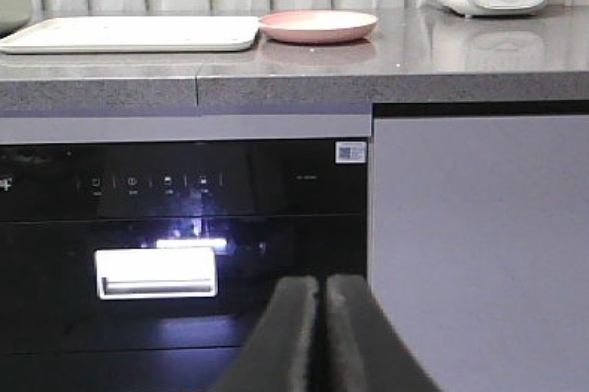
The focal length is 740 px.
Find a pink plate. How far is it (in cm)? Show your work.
Location: (361, 24)
Edge pixels: (260, 27), (373, 27)
Size in pixels = 373 - 260 = 113 px
Real size ≈ 17.7 cm
Depth = focal length × real size / size in pixels = 740 × 17.7 / 113 = 115.9 cm
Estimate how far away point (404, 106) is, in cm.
97.4
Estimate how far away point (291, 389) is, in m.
0.083
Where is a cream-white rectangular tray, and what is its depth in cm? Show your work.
Location: (52, 35)
Edge pixels: (11, 35), (255, 35)
Size in pixels = 255 - 11 = 244 px
Real size ≈ 38.3 cm
Depth = focal length × real size / size in pixels = 740 × 38.3 / 244 = 116.2 cm
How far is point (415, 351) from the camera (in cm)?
109.1
